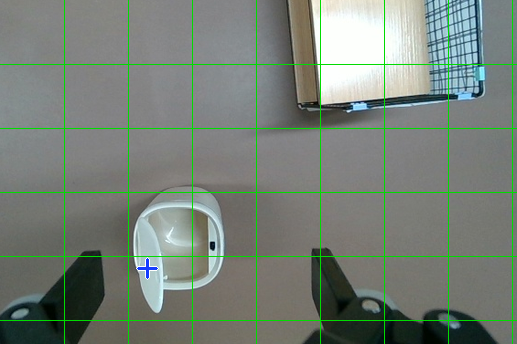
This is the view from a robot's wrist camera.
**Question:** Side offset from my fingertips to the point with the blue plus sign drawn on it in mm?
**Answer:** It's 116 mm left.

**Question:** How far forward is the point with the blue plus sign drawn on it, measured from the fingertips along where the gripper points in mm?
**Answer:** About 333 mm along the axis.

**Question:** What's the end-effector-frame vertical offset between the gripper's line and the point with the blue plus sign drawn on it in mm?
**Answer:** Go 198 mm down.

